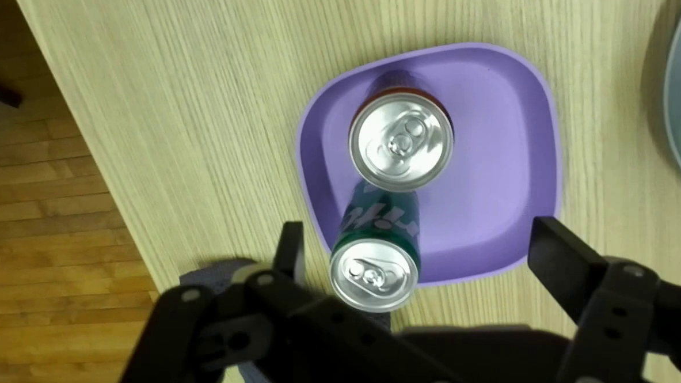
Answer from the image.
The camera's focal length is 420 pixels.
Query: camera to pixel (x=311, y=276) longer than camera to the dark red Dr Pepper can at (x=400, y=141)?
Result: Yes
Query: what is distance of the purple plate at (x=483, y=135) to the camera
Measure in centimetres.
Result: Its depth is about 31.8 centimetres.
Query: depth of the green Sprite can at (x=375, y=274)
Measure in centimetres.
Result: The green Sprite can at (x=375, y=274) sits about 24.9 centimetres away.
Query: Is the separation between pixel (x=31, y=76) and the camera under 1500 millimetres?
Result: Yes
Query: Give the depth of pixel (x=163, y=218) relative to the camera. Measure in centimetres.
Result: It's 38.3 centimetres away.
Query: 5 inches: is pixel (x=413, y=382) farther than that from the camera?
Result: No
